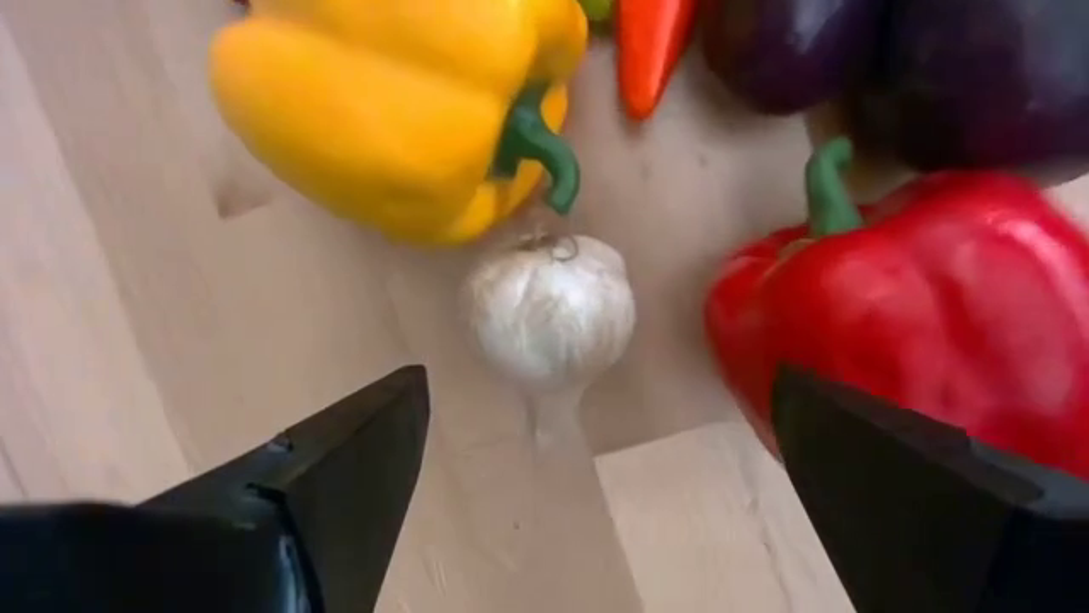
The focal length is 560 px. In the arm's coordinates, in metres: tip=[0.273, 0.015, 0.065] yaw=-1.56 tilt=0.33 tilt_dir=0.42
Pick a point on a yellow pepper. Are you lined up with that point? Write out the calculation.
Yellow pepper: pixel (392, 99)
Going straight down, the gripper lands at: (607, 369)
Gap right in the picture ≈ -0.044 m
Gap up in the picture ≈ 0.061 m
Picture right, in the arm's axes = (cos(yaw), sin(yaw)) = (cos(-1.56), sin(-1.56)) = (0.011, -1.000)
Picture up, in the arm's axes = (-sin(yaw), cos(yaw)) = (1.000, 0.011)
Move = gap right · picture right + gap up · picture up = -0.044 · (0.011, -1.000) + 0.061 · (1.000, 0.011) = (0.061, 0.045) m
Target = tip + move = (0.273, 0.015) + (0.061, 0.045) = (0.334, 0.060) m
Length of the move = √(0.061² + 0.045²) = 0.076 m
Lined up (within 0.02 m)? 0.076 ≥ 0.02, so no
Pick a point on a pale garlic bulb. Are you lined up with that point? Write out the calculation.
Pale garlic bulb: pixel (547, 292)
Going straight down, the gripper lands at: (607, 369)
Gap right in the picture ≈ -0.015 m
Gap up in the picture ≈ 0.020 m
Picture right, in the arm's axes = (cos(yaw), sin(yaw)) = (cos(-1.56), sin(-1.56)) = (0.011, -1.000)
Picture up, in the arm's axes = (-sin(yaw), cos(yaw)) = (1.000, 0.011)
Move = gap right · picture right + gap up · picture up = -0.015 · (0.011, -1.000) + 0.020 · (1.000, 0.011) = (0.020, 0.015) m
Target = tip + move = (0.273, 0.015) + (0.020, 0.015) = (0.293, 0.030) m
Length of the move = √(0.020² + 0.015²) = 0.025 m
Lined up (within 0.02 m)? 0.025 ≥ 0.02, so no
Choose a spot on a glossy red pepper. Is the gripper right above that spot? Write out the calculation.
Glossy red pepper: pixel (921, 300)
Going straight down, the gripper lands at: (607, 369)
Gap right in the picture ≈ 0.064 m
Gap up in the picture ≈ 0.019 m
Picture right, in the arm's axes = (cos(yaw), sin(yaw)) = (cos(-1.56), sin(-1.56)) = (0.011, -1.000)
Picture up, in the arm's axes = (-sin(yaw), cos(yaw)) = (1.000, 0.011)
Move = gap right · picture right + gap up · picture up = 0.064 · (0.011, -1.000) + 0.019 · (1.000, 0.011) = (0.020, -0.064) m
Target = tip + move = (0.273, 0.015) + (0.020, -0.064) = (0.293, -0.049) m
Length of the move = √(0.020² + (-0.064)²) = 0.067 m
Lined up (within 0.02 m)? 0.067 ≥ 0.02, so no
